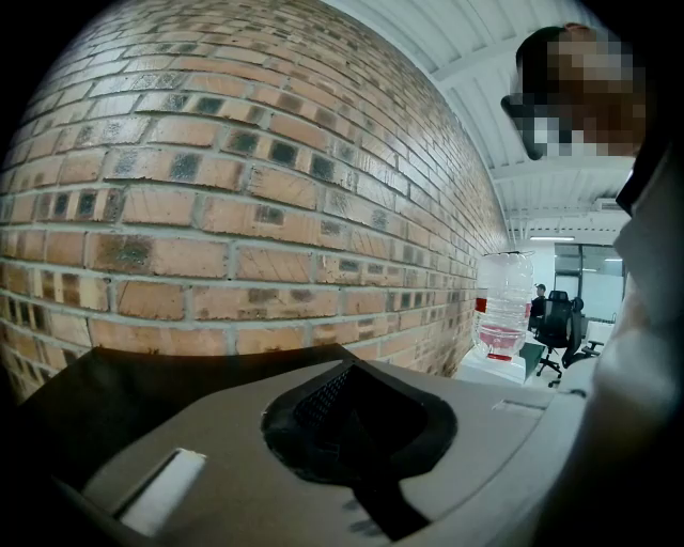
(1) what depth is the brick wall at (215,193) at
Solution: about 17.2 cm
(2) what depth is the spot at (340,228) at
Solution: about 28.9 cm
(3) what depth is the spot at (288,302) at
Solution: about 24.4 cm
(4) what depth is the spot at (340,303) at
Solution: about 29.9 cm
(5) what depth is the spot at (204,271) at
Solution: about 17.5 cm
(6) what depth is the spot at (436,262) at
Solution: about 50.7 cm
